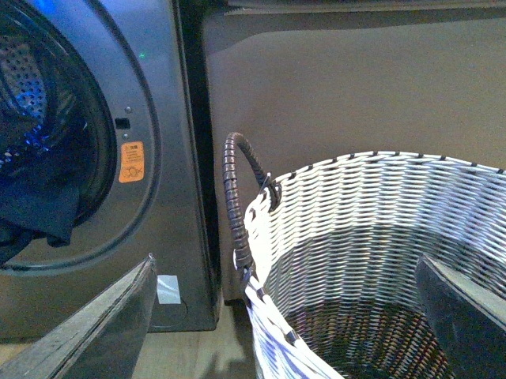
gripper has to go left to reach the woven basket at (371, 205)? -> no
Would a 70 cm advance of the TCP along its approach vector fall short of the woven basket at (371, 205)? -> no
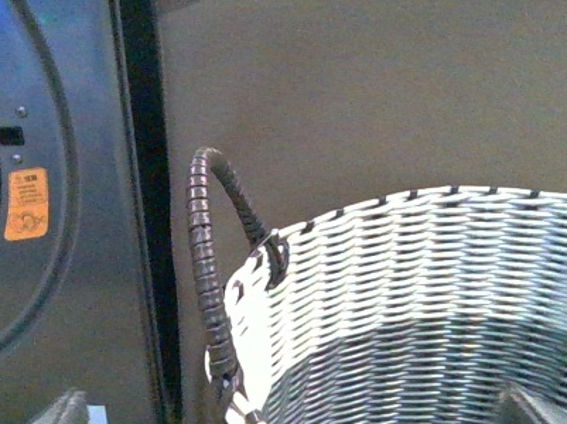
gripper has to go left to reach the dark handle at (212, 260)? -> yes
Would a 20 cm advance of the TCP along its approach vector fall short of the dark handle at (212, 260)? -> no
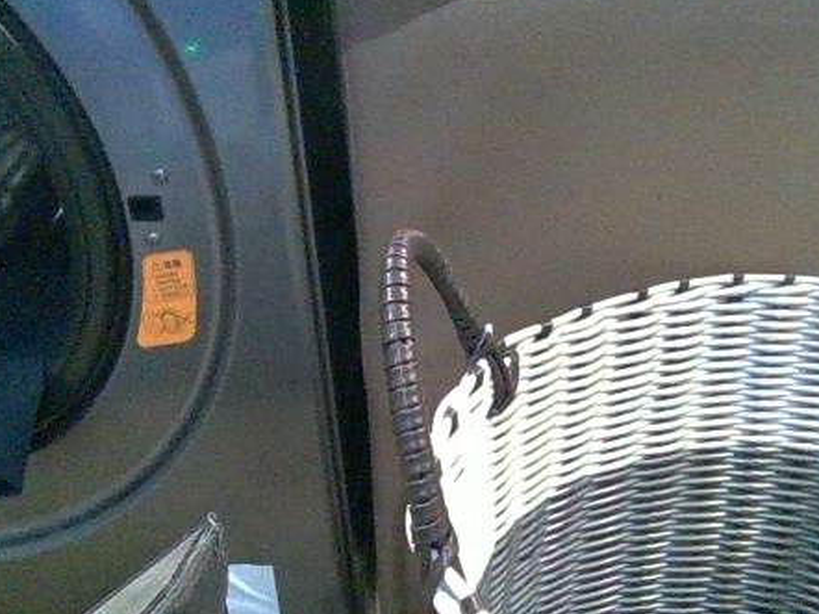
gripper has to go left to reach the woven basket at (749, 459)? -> no
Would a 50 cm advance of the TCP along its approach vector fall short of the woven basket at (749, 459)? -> no
